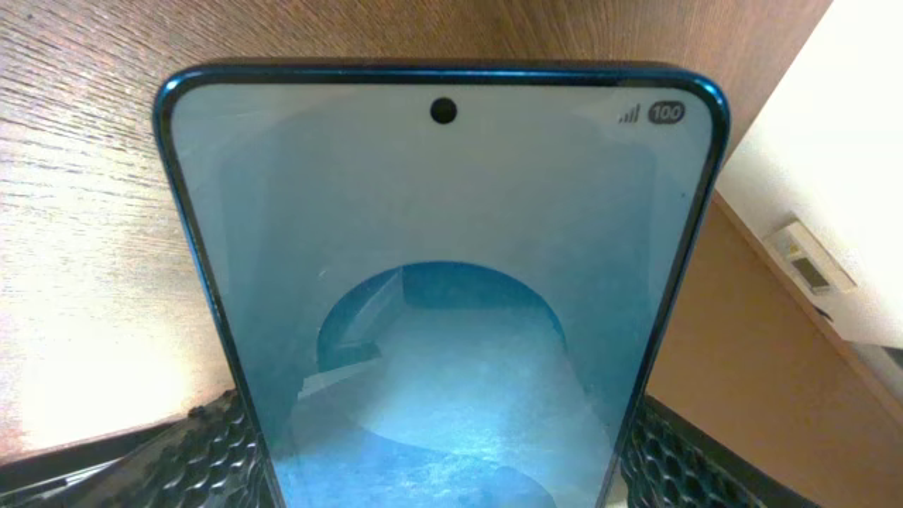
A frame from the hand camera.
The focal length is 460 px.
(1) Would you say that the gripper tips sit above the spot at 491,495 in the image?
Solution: yes
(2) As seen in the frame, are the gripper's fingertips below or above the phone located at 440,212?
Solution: below
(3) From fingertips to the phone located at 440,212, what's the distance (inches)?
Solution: 1.9 inches
